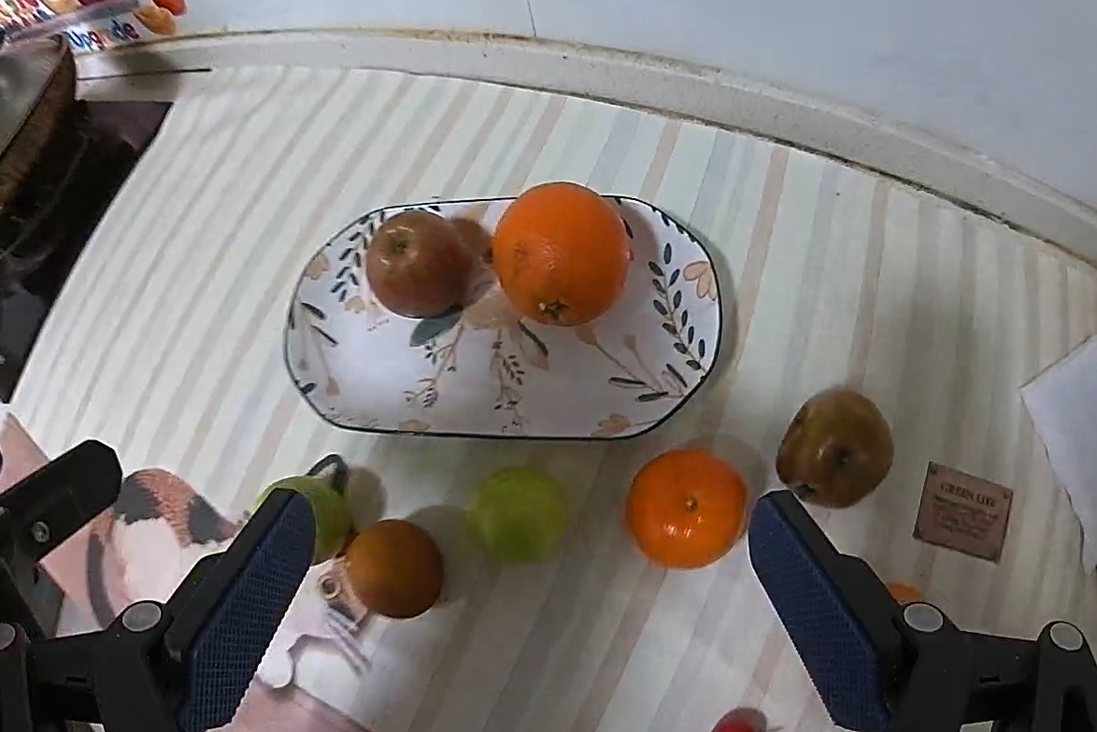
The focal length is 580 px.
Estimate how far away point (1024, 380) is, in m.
0.290
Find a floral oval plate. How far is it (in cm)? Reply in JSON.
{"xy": [474, 369], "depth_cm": 35.5}
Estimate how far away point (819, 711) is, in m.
0.244
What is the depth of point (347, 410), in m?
0.343
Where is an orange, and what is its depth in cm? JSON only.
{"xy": [562, 251], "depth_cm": 29.5}
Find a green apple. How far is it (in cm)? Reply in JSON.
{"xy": [515, 517], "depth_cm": 26.8}
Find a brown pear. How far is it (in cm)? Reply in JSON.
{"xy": [837, 445], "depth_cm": 24.8}
